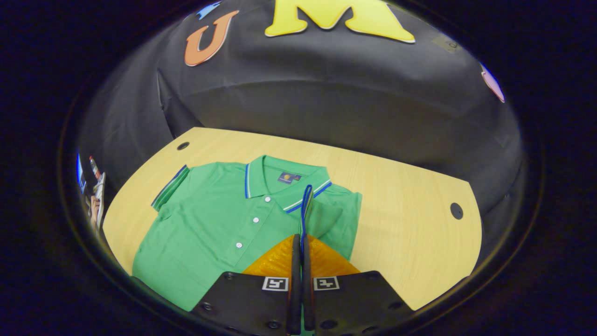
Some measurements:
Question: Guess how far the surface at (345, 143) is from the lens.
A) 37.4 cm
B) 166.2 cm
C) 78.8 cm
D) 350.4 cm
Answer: A) 37.4 cm

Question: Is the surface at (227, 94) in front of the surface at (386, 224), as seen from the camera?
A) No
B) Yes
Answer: A) No

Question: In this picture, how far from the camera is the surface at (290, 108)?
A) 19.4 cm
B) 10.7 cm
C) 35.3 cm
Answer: C) 35.3 cm

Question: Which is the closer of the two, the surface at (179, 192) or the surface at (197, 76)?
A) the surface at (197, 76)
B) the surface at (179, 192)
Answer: B) the surface at (179, 192)

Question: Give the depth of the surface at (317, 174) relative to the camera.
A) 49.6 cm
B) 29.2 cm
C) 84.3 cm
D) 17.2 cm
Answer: B) 29.2 cm

